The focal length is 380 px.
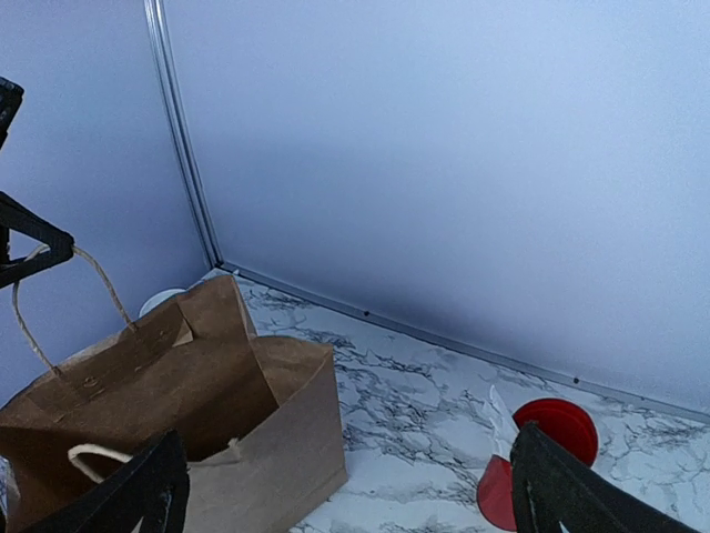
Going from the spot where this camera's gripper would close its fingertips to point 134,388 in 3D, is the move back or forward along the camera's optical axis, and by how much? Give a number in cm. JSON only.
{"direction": "forward", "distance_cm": 19.0}

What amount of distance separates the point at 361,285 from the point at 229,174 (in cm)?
36.0

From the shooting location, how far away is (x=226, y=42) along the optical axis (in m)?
0.583

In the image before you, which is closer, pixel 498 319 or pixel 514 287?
pixel 514 287

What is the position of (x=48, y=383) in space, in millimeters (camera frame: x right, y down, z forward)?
(-240, 97, 233)

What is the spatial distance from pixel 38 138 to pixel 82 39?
20.4 cm

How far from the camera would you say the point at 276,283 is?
2.739 feet

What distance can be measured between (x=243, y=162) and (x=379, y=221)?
0.306 meters

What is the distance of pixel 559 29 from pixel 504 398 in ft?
1.682

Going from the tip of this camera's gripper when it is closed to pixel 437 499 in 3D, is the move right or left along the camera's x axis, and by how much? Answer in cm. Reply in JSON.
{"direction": "right", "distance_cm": 11.6}

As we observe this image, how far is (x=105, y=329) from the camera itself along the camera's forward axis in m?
0.714

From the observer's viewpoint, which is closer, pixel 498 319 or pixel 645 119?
pixel 645 119

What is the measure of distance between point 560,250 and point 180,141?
773 mm

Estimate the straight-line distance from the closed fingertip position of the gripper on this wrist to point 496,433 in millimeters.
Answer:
256

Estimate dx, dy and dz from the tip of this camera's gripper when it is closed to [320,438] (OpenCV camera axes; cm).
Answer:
(-2.5, 11.2, 24.1)

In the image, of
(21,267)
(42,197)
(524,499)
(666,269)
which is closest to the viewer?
(524,499)

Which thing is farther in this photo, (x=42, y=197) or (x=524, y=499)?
(x=42, y=197)

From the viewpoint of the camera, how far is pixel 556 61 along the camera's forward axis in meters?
0.351

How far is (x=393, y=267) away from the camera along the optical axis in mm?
654

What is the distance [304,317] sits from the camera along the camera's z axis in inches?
28.89

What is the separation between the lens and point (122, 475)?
0.067 m

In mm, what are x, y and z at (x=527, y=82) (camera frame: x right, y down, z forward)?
(215, -214, 384)

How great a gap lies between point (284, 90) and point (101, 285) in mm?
538

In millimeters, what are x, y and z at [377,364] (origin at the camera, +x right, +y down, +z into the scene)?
(53, 168, 620)

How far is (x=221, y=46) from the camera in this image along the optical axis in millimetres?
594

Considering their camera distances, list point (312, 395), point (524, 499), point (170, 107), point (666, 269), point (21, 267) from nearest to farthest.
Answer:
1. point (524, 499)
2. point (21, 267)
3. point (312, 395)
4. point (666, 269)
5. point (170, 107)

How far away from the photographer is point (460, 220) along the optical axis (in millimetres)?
535
